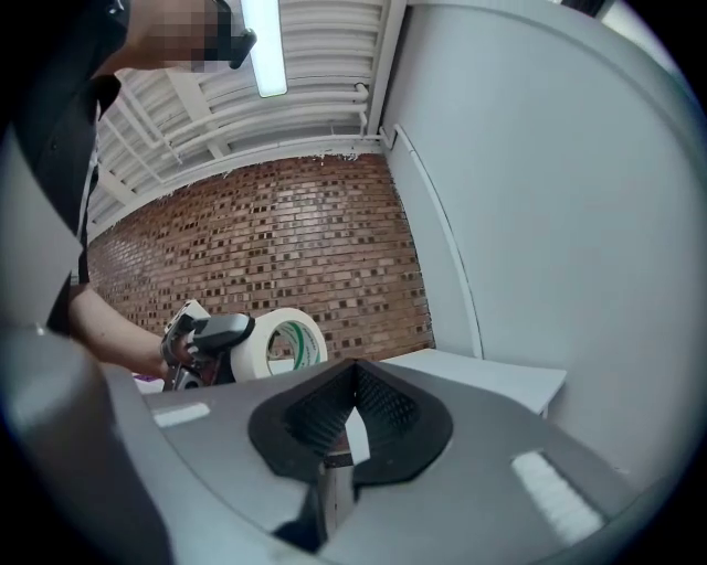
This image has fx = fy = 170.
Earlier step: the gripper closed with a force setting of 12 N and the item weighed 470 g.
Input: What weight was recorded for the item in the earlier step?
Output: 470 g
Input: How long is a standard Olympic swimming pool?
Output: A standard Olympic swimming pool is 50 metres long.
Input: Find the distance between the spot at <402, 341> and the camera.
Output: 100.2 cm
Input: Which is farther from the spot the photo was taken from, the tape at <286, 333> or the spot at <335, 283>?
Output: The spot at <335, 283>
Input: From where this photo was taken, how far away is the spot at <309, 307>?
Output: 99.4 cm
Input: Tell me the distance from the camera to the spot at <345, 334>.
Output: 97.9 cm
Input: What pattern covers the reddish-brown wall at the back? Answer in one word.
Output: Brick
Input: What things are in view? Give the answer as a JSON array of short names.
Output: ["roll of tape", "gripper", "person's arm", "brick wall", "pale plain wall", "ceiling light", "ceiling pipes", "white surface"]
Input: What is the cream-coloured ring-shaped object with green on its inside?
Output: A roll of tape
